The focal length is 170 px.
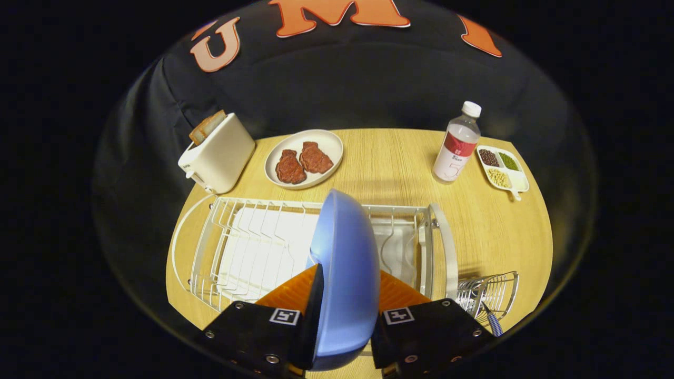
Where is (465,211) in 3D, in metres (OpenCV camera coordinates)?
(0.242, 0.035, 0.275)

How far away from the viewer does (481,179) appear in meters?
0.30

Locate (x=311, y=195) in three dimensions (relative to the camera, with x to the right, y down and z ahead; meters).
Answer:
(-0.063, -0.002, 0.352)

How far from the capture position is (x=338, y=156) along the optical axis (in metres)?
0.39

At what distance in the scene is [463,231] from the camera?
10.06 inches

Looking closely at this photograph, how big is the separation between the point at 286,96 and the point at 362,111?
25.5 centimetres

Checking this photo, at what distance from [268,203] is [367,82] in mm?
440

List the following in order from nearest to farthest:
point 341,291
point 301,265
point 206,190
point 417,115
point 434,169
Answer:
point 341,291 < point 301,265 < point 434,169 < point 206,190 < point 417,115

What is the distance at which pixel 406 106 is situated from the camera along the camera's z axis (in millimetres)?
428

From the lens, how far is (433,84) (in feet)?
1.08

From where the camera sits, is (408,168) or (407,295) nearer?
(407,295)

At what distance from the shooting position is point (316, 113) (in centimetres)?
51.2

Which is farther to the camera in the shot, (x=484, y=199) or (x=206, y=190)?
(x=206, y=190)

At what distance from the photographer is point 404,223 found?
0.28m

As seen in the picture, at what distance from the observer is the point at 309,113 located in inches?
20.33

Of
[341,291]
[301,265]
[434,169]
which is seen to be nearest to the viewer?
[341,291]

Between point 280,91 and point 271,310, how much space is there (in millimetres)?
610

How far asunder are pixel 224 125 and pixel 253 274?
0.41 m

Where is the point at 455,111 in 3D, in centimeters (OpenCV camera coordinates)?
(35.4, -30.3, 38.9)

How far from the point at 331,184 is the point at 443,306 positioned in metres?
0.33

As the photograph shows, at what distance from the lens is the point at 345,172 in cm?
37.5

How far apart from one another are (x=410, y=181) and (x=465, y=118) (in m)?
0.19

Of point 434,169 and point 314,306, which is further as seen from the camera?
point 434,169
